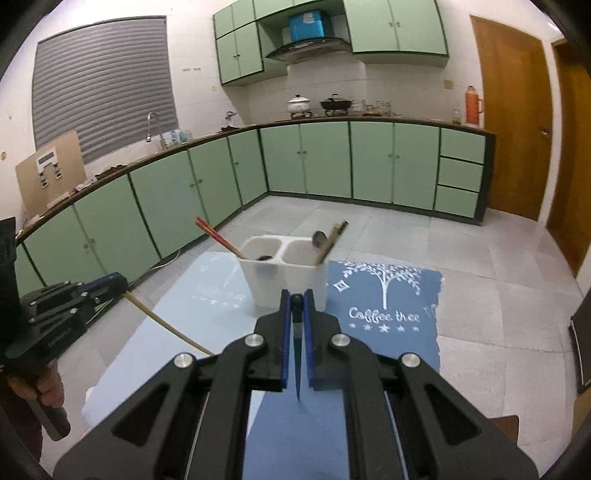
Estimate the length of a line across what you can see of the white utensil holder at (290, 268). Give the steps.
Physical size ≈ 14.1 cm
Edges: (242, 269), (326, 274)
Size in the image = √((326 - 242)² + (274 - 269)²) = 84 px
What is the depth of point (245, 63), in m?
1.785
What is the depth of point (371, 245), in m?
1.445
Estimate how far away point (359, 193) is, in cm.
192.0
